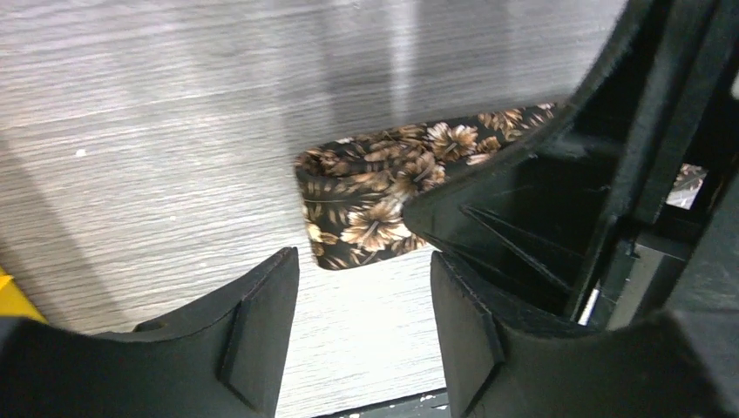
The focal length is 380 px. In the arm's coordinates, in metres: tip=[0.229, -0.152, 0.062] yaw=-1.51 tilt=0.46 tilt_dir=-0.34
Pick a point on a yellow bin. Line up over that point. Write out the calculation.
Yellow bin: at (16, 306)
Where the gripper would land: (357, 238)
Error right in the image ≈ -0.159 m
Error up in the image ≈ -0.036 m
Image right, in the arm's axes = (cos(yaw), sin(yaw)) = (cos(-1.51), sin(-1.51)) = (0.061, -0.998)
Image up, in the arm's axes = (-sin(yaw), cos(yaw)) = (0.998, 0.061)
Move = error right × image right + error up × image up = -0.159 × (0.061, -0.998) + (-0.036) × (0.998, 0.061) = (-0.046, 0.156) m
New position = tip + move = (0.229, -0.152) + (-0.046, 0.156) = (0.183, 0.004) m
Distance to move = √((-0.046)² + 0.156²) = 0.163 m
Lined up to begin with (within 0.02 m)? 0.163 ≥ 0.02, so no
